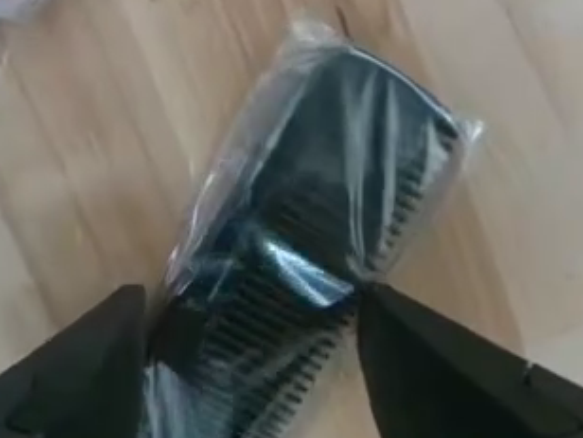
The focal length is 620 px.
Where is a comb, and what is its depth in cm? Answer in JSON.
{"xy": [322, 209], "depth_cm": 8.2}
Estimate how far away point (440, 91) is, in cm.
8.3
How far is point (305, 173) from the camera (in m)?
0.08
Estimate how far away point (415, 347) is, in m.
0.08
